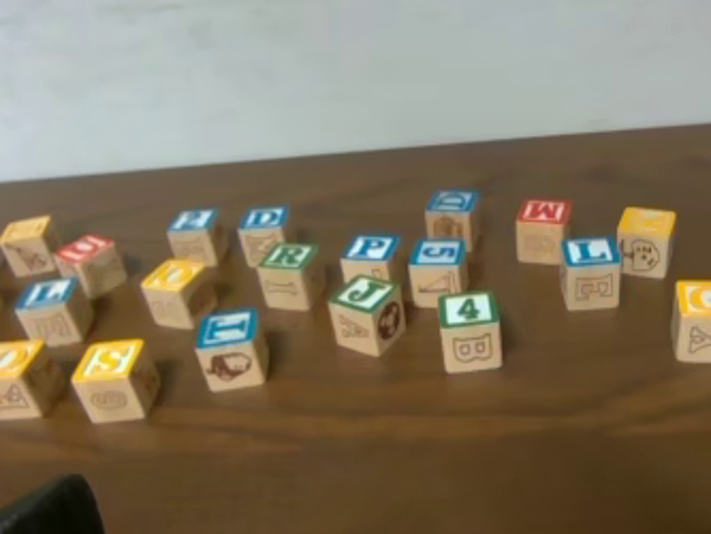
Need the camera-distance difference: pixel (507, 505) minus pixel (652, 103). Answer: -280 millimetres.
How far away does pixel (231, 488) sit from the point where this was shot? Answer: 324 millimetres.
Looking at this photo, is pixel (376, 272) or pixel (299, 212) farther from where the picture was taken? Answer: Pixel (299, 212).
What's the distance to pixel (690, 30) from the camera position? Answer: 530 millimetres.
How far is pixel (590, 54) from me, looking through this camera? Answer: 553 millimetres.
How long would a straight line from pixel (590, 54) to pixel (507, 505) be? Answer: 405 millimetres.
